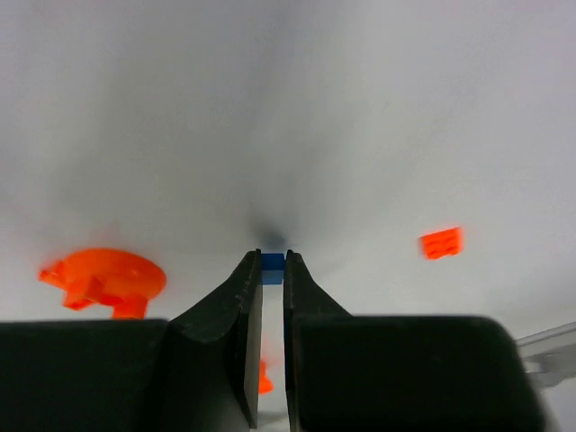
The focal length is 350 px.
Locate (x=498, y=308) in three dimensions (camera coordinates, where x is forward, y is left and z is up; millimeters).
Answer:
(214, -127, -56)

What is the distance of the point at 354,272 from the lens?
6.87 inches

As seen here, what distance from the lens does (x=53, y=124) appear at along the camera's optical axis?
0.335 ft

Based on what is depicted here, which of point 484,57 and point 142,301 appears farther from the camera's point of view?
point 142,301

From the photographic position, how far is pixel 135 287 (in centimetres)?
16.5

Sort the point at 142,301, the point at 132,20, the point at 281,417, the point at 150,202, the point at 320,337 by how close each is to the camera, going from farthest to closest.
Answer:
the point at 281,417, the point at 142,301, the point at 150,202, the point at 132,20, the point at 320,337

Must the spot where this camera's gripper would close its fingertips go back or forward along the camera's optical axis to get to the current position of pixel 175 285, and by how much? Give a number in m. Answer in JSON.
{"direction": "forward", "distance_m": 0.030}

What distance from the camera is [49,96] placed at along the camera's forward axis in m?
0.095

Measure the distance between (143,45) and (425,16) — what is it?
68mm

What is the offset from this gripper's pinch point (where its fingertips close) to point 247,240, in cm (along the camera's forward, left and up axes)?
(0.2, 1.2, 0.8)

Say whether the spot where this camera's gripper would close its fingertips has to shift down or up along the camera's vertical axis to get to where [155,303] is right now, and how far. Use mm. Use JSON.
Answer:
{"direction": "down", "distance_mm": 30}

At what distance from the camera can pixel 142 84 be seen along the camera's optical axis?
94 mm

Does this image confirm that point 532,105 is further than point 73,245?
No

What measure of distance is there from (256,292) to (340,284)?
94mm

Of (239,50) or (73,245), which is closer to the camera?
(239,50)

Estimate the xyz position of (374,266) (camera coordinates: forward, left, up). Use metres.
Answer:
(0.170, -0.040, -0.024)

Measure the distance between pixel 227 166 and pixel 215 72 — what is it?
0.109 ft

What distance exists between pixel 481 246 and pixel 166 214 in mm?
138

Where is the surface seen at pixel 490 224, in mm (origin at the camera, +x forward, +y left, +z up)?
(147, -84, -3)

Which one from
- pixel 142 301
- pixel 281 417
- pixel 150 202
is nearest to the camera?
pixel 150 202

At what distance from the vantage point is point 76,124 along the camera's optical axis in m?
0.103

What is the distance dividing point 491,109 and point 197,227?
111mm

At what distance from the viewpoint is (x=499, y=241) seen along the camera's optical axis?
157 mm

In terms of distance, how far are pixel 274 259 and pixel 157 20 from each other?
9.5 centimetres

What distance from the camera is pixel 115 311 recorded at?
6.68 inches

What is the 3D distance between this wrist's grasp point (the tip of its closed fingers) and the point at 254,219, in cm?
2.2

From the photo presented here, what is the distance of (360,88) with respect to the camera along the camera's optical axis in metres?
0.096
